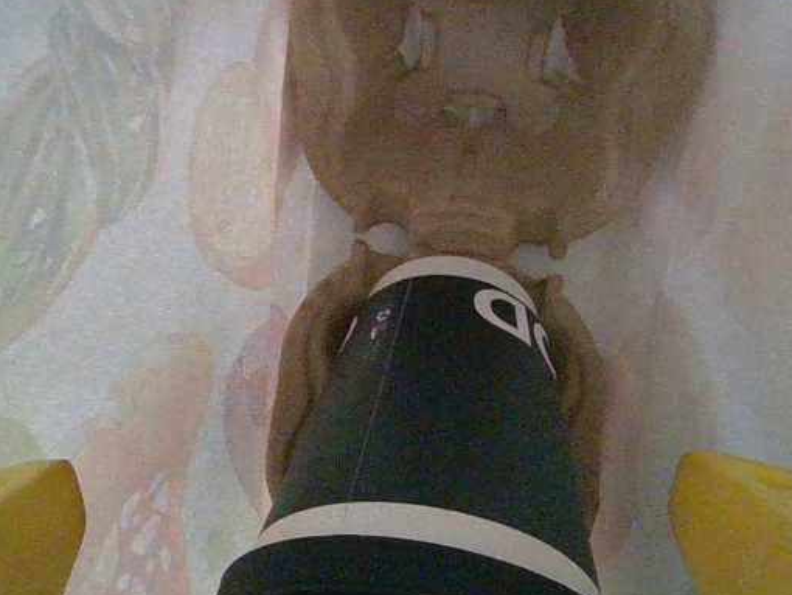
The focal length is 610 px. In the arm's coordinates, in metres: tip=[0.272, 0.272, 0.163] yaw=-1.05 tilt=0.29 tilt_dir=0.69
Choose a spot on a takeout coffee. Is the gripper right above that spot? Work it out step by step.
Takeout coffee: at (424, 445)
Going straight down, the gripper lands at: (386, 388)
Offset right in the image ~ 0.008 m
Offset up in the image ~ -0.007 m
Image right, in the arm's axes = (cos(yaw), sin(yaw)) = (cos(-1.05), sin(-1.05)) = (0.498, -0.867)
Image up, in the arm's axes = (-sin(yaw), cos(yaw)) = (0.867, 0.498)
Move = offset right * image right + offset up * image up = 0.008 * (0.498, -0.867) + (-0.007) * (0.867, 0.498) = (-0.002, -0.010) m
Target = tip + move = (0.272, 0.272) + (-0.002, -0.010) = (0.270, 0.262) m
Length of the move = sqrt((-0.002)**2 + (-0.010)**2) = 0.010 m
Lined up (within 0.02 m)? 0.010 < 0.02, so yes
